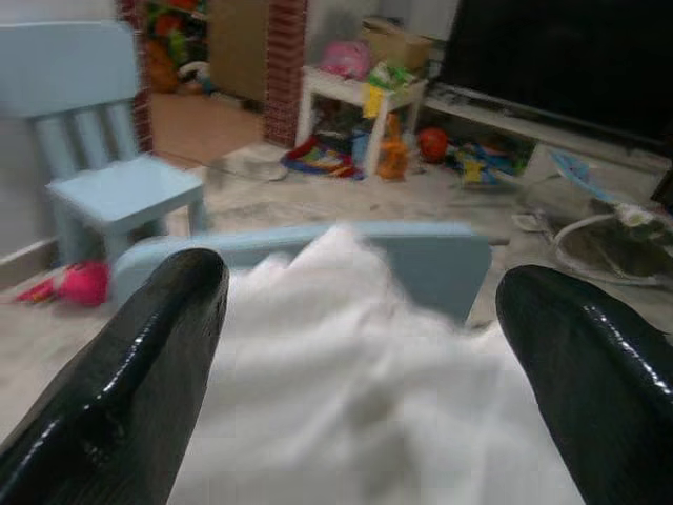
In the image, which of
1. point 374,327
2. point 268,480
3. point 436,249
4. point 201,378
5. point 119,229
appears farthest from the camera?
point 119,229

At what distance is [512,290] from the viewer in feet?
0.323

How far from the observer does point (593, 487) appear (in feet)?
0.231

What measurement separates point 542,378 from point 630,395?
2.4cm

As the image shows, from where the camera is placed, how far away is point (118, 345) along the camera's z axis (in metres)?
0.063

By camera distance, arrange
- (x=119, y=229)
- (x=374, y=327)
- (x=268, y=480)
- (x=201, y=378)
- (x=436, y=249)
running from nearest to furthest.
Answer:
1. (x=201, y=378)
2. (x=268, y=480)
3. (x=374, y=327)
4. (x=436, y=249)
5. (x=119, y=229)

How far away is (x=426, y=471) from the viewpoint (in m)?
0.157

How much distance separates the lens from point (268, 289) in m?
0.201

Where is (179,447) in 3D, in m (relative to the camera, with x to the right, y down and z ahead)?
(-0.029, 0.035, 0.077)

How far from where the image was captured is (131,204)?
3.371 feet

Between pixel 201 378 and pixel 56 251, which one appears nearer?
pixel 201 378

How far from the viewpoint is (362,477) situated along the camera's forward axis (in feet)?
0.516

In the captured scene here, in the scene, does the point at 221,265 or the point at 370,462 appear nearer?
the point at 221,265

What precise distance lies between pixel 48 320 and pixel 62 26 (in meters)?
0.701

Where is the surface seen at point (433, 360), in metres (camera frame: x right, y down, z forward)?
(0.041, 0.046, 0.184)

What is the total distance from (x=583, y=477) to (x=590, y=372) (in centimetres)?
1.9

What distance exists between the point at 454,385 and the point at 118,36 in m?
1.262

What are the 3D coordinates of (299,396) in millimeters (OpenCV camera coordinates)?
(-16, 58, 171)

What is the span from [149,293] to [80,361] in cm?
1.7

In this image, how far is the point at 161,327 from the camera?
0.068m

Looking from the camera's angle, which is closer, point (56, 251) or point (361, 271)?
point (361, 271)

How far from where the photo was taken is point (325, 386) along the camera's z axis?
17.3 centimetres

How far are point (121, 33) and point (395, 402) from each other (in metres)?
1.266
